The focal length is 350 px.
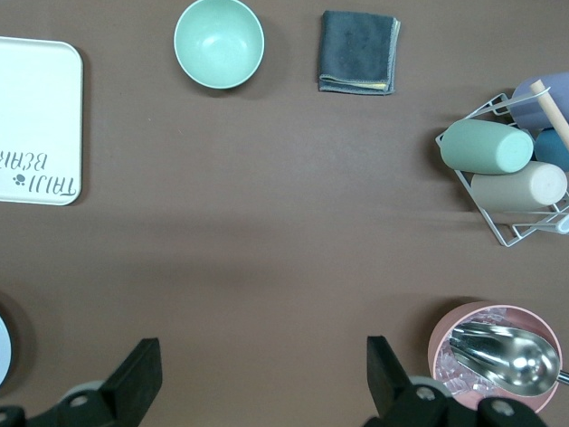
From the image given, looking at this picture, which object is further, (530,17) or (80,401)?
(530,17)

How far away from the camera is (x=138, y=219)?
1.969 ft

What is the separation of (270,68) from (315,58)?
2.99 inches

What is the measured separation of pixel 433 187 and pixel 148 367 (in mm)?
556

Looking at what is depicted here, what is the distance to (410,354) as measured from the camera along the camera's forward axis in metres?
0.617

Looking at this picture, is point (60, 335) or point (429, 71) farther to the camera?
point (60, 335)

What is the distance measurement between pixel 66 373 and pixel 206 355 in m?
0.257

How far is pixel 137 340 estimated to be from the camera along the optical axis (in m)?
0.621

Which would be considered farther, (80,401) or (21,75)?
(21,75)

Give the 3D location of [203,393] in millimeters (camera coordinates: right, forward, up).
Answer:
(-147, 629, -326)

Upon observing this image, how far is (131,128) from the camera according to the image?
58.6 centimetres

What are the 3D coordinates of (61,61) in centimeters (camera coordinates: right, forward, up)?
(-36.8, 57.5, 25.0)

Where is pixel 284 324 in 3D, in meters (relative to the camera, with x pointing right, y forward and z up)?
(0.000, 0.614, -0.195)

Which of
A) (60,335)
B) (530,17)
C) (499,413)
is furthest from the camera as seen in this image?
(60,335)

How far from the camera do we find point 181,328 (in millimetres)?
617

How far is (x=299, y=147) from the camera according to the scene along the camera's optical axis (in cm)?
58.6

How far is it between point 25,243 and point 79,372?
0.813 ft

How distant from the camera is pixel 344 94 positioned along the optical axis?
578 mm

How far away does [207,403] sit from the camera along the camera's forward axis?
63.0 cm

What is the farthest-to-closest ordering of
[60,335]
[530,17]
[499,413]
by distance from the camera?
[60,335] > [530,17] > [499,413]

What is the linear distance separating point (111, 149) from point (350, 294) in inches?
18.76

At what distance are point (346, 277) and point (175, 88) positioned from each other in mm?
431

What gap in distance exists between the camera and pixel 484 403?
0.097 m
